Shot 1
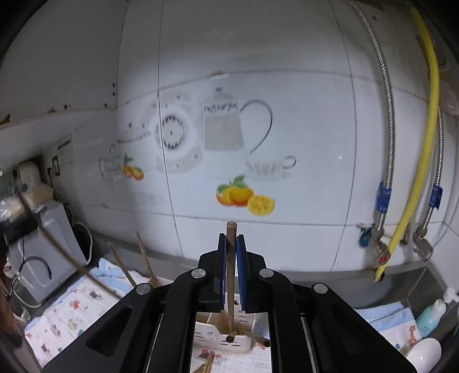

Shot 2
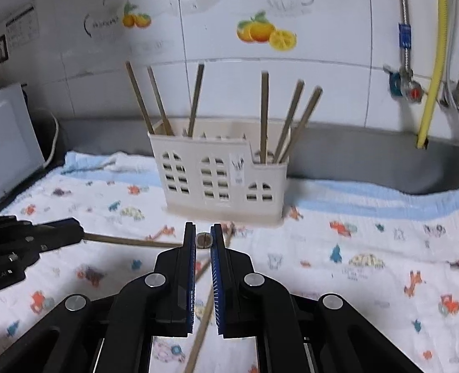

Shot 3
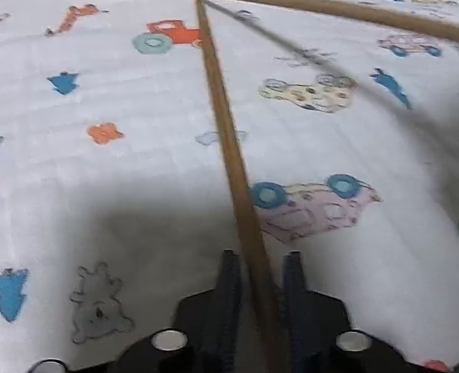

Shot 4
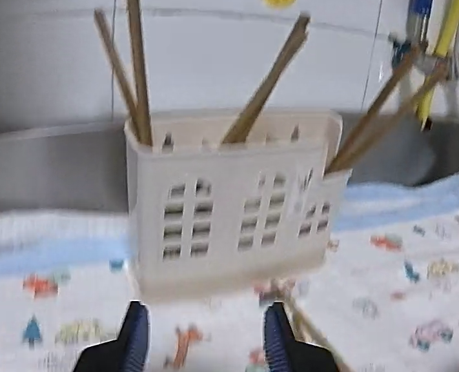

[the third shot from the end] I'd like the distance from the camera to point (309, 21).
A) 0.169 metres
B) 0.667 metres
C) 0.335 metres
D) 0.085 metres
C) 0.335 metres
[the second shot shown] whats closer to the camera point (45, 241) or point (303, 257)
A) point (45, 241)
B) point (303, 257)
A) point (45, 241)
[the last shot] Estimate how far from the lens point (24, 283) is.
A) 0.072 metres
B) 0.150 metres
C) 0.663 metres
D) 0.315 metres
D) 0.315 metres
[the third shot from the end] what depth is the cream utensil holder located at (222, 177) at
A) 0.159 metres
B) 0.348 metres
B) 0.348 metres
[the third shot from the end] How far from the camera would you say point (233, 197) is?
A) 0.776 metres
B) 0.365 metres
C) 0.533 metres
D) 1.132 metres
B) 0.365 metres
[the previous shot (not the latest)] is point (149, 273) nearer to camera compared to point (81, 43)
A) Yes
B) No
A) Yes
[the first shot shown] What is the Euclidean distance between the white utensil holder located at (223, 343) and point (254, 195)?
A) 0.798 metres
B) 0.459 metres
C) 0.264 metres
C) 0.264 metres
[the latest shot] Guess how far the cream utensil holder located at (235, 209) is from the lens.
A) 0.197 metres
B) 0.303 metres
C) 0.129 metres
B) 0.303 metres
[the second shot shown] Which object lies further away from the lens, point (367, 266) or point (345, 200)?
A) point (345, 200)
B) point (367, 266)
A) point (345, 200)
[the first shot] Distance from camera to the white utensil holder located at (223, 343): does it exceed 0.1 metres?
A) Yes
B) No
A) Yes
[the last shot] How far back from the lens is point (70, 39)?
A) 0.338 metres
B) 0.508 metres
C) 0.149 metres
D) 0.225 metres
A) 0.338 metres
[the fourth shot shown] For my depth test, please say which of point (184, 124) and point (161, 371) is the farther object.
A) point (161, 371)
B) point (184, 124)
B) point (184, 124)
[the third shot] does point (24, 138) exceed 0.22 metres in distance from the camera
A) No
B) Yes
A) No
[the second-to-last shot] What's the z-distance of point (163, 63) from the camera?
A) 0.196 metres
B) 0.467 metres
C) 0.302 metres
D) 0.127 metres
A) 0.196 metres
